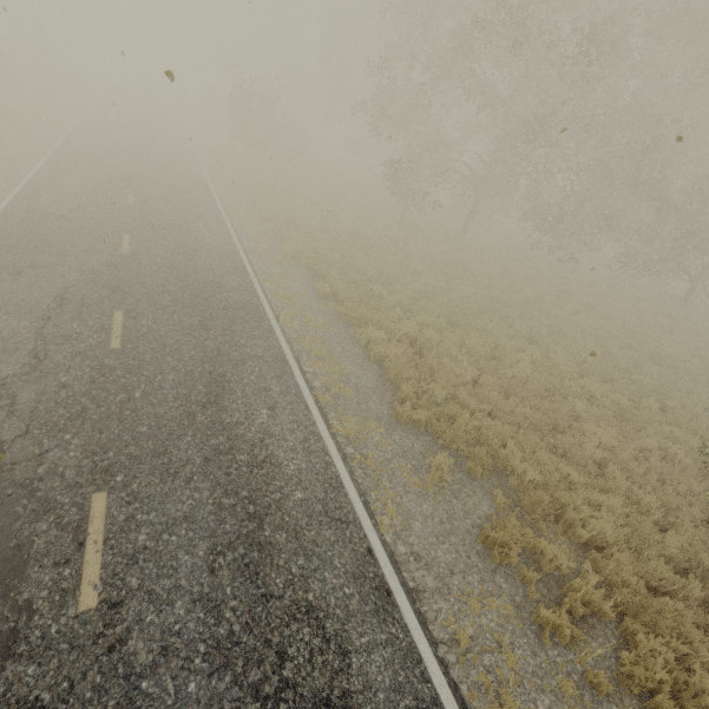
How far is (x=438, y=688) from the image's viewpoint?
4516mm

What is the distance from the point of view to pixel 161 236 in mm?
12781

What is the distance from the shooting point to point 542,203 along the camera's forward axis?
20.9 meters

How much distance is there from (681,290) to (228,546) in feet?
105

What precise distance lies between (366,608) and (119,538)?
3.30 m

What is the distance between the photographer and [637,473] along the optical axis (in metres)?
8.74

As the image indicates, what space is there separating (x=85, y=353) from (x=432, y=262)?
1450 centimetres

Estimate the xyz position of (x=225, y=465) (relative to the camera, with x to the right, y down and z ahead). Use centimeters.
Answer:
(-209, 178, 612)

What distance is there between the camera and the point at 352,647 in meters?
4.58

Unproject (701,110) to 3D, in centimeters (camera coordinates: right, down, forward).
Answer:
(1848, -1306, 2017)

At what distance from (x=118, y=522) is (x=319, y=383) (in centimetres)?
468

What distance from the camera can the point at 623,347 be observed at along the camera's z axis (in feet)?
47.4

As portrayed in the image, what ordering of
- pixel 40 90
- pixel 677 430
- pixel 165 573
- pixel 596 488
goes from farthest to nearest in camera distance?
pixel 40 90, pixel 677 430, pixel 596 488, pixel 165 573

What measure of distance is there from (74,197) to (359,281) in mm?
11148

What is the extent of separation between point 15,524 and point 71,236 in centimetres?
975

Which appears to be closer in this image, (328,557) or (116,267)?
(328,557)

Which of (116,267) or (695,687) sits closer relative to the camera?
(695,687)

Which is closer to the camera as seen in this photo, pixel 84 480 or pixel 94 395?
pixel 84 480

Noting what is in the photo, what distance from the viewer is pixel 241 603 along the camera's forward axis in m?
4.61

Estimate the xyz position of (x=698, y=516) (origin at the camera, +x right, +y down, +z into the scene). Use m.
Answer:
(7.17, 3.35, 8.07)

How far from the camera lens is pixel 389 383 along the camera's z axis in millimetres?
9465

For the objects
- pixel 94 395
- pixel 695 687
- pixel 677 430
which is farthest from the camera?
pixel 677 430
